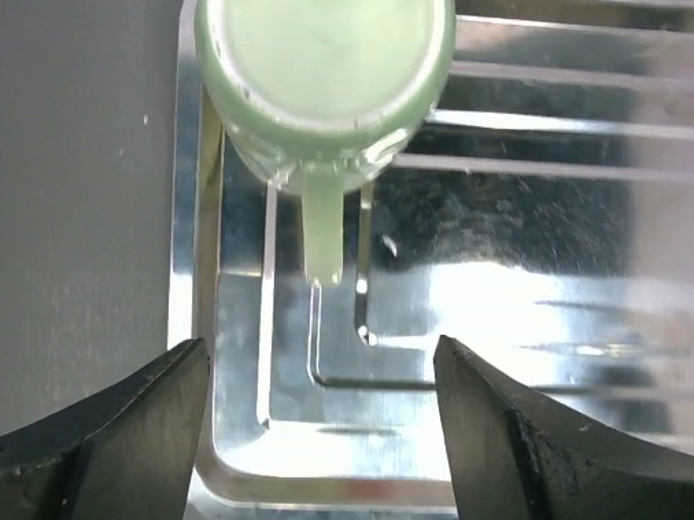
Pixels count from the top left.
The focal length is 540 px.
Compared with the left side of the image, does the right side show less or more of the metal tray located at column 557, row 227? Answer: More.
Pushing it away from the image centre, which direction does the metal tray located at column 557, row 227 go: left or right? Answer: Right.
